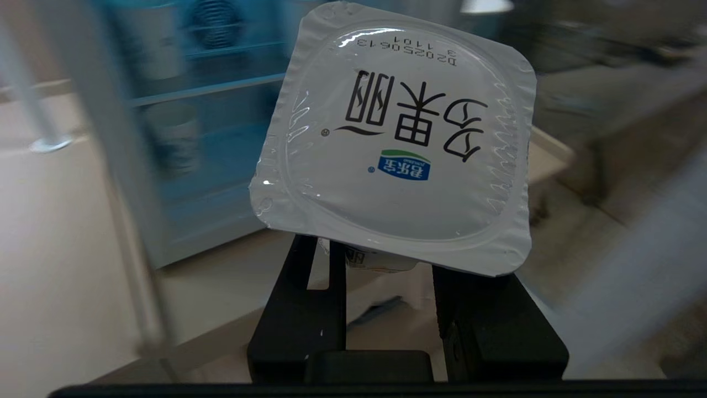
* **lens-to-mini fridge at (166, 127) distance:** 497 mm
* **the surface at (22, 237) observed depth:** 500 mm
* **lens-to-surface at (253, 231) distance:** 528 mm
* **3D distance between the surface at (116, 151) and the mini fridge at (166, 127):** 164 mm
* **range to the surface at (243, 63):** 549 mm
* **the surface at (116, 151) compared to the surface at (192, 95), nearer:** the surface at (116, 151)
* **the surface at (114, 251) z distance from camera:** 497 mm
